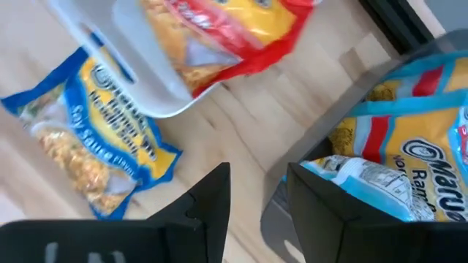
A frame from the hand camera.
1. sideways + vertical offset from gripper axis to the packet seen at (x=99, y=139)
133 mm left, 23 mm down
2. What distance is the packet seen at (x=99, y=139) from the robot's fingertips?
167 mm
